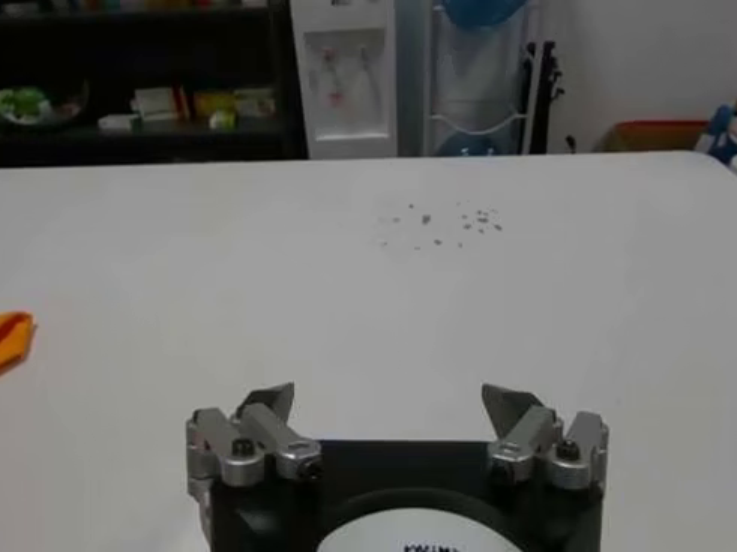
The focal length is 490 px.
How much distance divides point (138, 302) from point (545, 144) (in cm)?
178.8

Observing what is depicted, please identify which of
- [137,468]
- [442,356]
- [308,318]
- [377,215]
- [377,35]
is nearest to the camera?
[137,468]

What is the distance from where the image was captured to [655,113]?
73.93 inches

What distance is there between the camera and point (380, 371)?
0.330m

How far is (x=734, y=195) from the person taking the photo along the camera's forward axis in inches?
19.41

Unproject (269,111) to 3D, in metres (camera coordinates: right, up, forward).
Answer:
(-0.366, 0.607, 1.814)

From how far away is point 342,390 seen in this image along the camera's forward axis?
0.318 m

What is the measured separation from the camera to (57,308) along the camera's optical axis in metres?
0.404

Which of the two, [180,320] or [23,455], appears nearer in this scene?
[23,455]

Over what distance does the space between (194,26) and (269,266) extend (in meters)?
1.699

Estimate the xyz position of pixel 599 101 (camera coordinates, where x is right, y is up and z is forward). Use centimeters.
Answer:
(88.1, 66.6, 186.9)

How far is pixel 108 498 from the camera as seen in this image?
265 mm

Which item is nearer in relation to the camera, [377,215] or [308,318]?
[308,318]

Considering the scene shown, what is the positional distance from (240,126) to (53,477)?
1.616 m

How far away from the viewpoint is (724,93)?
71.79 inches

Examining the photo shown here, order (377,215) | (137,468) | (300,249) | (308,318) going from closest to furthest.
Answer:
(137,468), (308,318), (300,249), (377,215)

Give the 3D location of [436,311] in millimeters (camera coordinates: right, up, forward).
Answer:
(52, -27, 376)

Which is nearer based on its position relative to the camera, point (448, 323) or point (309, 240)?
point (448, 323)

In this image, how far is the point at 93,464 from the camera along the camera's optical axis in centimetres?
28.3

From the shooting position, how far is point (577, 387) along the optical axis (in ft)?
1.017

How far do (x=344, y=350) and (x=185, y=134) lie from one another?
160.2cm

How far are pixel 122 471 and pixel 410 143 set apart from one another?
1.805 metres

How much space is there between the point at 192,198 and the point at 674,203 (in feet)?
1.669
